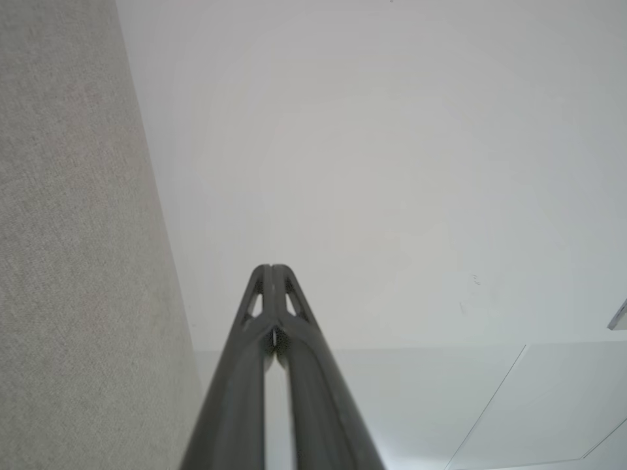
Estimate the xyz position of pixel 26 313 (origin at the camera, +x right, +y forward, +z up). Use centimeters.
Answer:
(-15.1, 15.0, -4.2)

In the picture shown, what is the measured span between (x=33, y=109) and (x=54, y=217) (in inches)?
2.44

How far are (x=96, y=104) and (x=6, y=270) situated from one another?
0.136 meters

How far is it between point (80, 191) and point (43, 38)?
0.309ft

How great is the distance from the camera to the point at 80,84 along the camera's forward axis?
0.196 m

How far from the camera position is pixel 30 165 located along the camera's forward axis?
0.154 m

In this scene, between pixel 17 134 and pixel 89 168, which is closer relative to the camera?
pixel 17 134

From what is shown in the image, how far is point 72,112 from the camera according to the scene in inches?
7.37

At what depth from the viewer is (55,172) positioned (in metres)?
0.172

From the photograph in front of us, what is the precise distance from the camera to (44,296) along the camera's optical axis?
0.529 ft

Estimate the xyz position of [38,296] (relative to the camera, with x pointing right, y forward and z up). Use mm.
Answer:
(-151, 157, -35)

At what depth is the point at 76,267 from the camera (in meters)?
0.186

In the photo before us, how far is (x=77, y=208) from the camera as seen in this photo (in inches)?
7.42

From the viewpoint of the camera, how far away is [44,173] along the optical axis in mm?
163

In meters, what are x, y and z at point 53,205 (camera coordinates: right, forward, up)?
(-0.153, 0.170, 0.017)

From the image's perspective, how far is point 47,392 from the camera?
16.1cm

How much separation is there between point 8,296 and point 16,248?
24 mm

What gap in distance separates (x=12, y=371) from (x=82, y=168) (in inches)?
4.98

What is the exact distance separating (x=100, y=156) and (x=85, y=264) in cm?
8.0
